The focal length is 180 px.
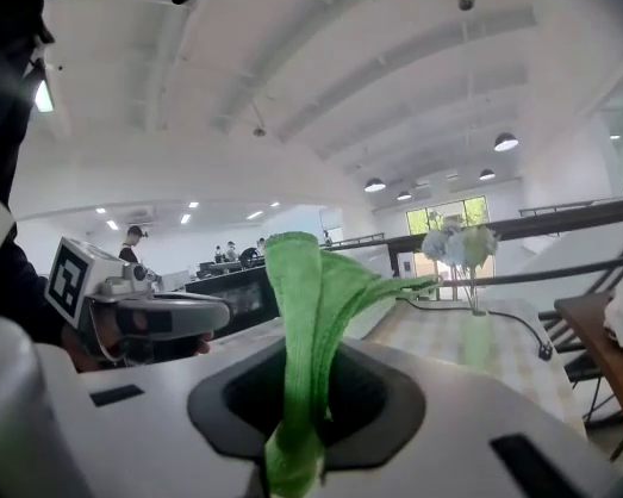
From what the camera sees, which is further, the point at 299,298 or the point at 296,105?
the point at 296,105

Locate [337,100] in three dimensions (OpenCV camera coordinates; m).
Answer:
(0.479, -2.672, 2.691)

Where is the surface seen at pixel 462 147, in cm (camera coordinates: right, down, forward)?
(424.4, -284.7, 377.4)

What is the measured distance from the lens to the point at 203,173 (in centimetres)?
264.5

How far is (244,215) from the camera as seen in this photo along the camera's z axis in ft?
16.146

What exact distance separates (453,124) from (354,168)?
298.9cm

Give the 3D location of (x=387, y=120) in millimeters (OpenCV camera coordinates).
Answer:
(1694, -2834, 3328)

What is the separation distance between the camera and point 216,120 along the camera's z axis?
2472mm

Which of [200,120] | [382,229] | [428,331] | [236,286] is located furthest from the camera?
[382,229]

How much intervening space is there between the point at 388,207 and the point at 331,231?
8.220 feet

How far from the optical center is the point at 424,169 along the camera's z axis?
16.720 feet

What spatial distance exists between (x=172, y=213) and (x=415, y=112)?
5.959 metres

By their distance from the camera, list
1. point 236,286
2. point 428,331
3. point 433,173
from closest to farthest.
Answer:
point 428,331, point 236,286, point 433,173

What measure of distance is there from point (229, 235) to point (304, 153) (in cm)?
291.0

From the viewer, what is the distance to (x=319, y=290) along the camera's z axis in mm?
92

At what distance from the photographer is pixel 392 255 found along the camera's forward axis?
0.840 m

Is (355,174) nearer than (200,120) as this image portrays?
No

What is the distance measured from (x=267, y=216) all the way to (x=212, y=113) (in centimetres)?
313.2

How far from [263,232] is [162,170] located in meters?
3.263

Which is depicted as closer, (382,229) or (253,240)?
(253,240)

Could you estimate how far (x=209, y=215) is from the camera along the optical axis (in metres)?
4.212

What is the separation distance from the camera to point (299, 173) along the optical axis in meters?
4.123

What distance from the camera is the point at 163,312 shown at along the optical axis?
0.123 m
